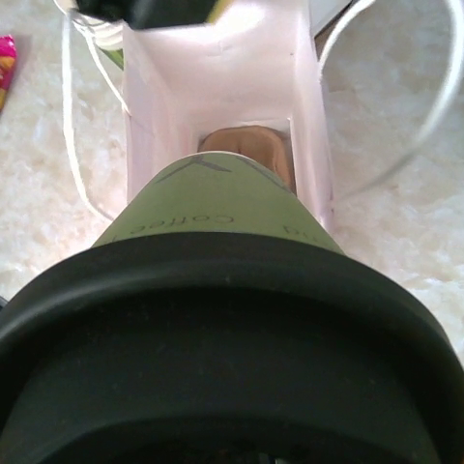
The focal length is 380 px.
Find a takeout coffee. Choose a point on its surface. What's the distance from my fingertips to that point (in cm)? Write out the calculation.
Where the fingertips would meet: pixel (215, 379), depth: about 9.3 cm
Takeout coffee: pixel (213, 291), depth: about 6.0 cm
Ahead = object depth - fingertip depth = 6.0 - 9.3 = -3.3 cm
Right of the fingertips: about -0.1 cm
Down from the fingertips: about -2.7 cm
Total distance = sqrt(ahead^2 + right^2 + down^2) = sqrt((-3.3)^2 + (-0.1)^2 + (-2.7)^2) = 4.3 cm
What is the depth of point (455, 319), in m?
0.417
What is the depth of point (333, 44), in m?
0.480
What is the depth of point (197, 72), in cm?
31.8
